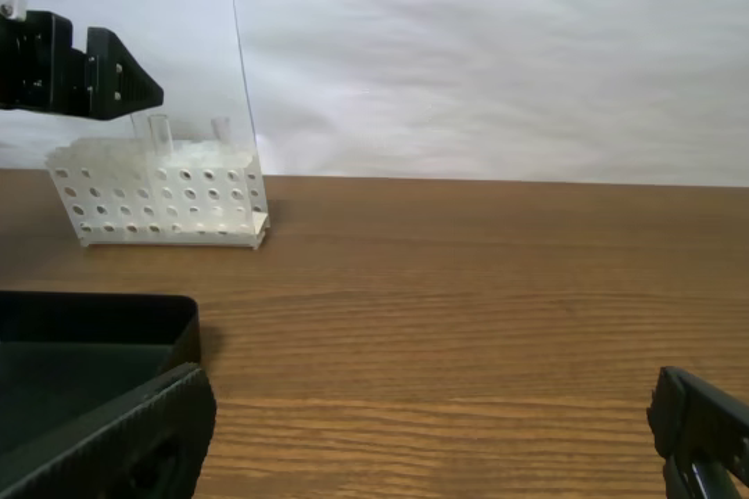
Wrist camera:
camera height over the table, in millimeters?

Roughly 248 mm

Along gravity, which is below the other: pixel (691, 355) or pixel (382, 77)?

Pixel (691, 355)

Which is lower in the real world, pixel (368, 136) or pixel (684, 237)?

Pixel (684, 237)

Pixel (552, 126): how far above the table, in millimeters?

Roughly 80 mm

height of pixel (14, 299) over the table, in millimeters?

Roughly 40 mm

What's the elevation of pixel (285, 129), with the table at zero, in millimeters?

Roughly 64 mm

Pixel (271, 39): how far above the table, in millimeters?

Roughly 172 mm

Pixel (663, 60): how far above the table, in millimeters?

Roughly 168 mm

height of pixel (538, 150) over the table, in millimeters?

Roughly 45 mm

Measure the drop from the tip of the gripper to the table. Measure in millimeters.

Roughly 172 mm

